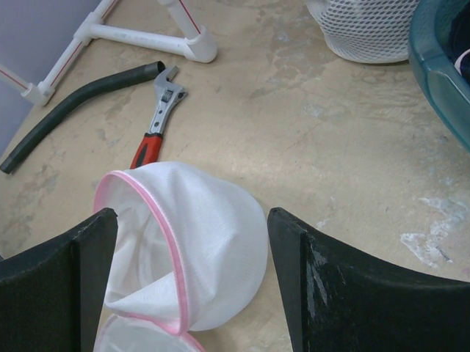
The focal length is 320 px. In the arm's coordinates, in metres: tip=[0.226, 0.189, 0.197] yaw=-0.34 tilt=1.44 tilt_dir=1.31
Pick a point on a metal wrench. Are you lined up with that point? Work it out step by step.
Metal wrench: pixel (170, 93)
Going straight down, the gripper lands at: (297, 286)
Gap right in the picture: about -0.133 m
Gap up in the picture: about 0.284 m
Picture right, in the arm's axes = (cos(yaw), sin(yaw)) = (cos(-0.34), sin(-0.34)) = (0.943, -0.333)
Picture up, in the arm's axes = (-sin(yaw), cos(yaw)) = (0.333, 0.943)
Move = gap right * picture right + gap up * picture up = -0.133 * (0.943, -0.333) + 0.284 * (0.333, 0.943) = (-0.031, 0.312) m
Target = tip + move = (0.226, 0.189) + (-0.031, 0.312) = (0.195, 0.501) m
Distance to move = sqrt((-0.031)^2 + 0.312^2) = 0.314 m
Lined up (within 0.02 m)? 0.314 >= 0.02, so no
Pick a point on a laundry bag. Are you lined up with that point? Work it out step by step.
Laundry bag: pixel (190, 260)
Going straight down, the gripper lands at: (297, 286)
Gap right in the picture: about -0.044 m
Gap up in the picture: about 0.000 m
Picture right, in the arm's axes = (cos(yaw), sin(yaw)) = (cos(-0.34), sin(-0.34)) = (0.943, -0.333)
Picture up, in the arm's axes = (-sin(yaw), cos(yaw)) = (0.333, 0.943)
Move = gap right * picture right + gap up * picture up = -0.044 * (0.943, -0.333) + 0.000 * (0.333, 0.943) = (-0.041, 0.015) m
Target = tip + move = (0.226, 0.189) + (-0.041, 0.015) = (0.185, 0.204) m
Distance to move = sqrt((-0.041)^2 + 0.015^2) = 0.044 m
Lined up (within 0.02 m)? 0.044 >= 0.02, so no
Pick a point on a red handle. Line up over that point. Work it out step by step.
Red handle: pixel (147, 154)
Going straight down, the gripper lands at: (297, 286)
Gap right in the picture: about -0.169 m
Gap up in the picture: about 0.189 m
Picture right, in the arm's axes = (cos(yaw), sin(yaw)) = (cos(-0.34), sin(-0.34)) = (0.943, -0.333)
Picture up, in the arm's axes = (-sin(yaw), cos(yaw)) = (0.333, 0.943)
Move = gap right * picture right + gap up * picture up = -0.169 * (0.943, -0.333) + 0.189 * (0.333, 0.943) = (-0.096, 0.235) m
Target = tip + move = (0.226, 0.189) + (-0.096, 0.235) = (0.130, 0.424) m
Distance to move = sqrt((-0.096)^2 + 0.235^2) = 0.254 m
Already lined up (within 0.02 m)? 0.254 >= 0.02, so no
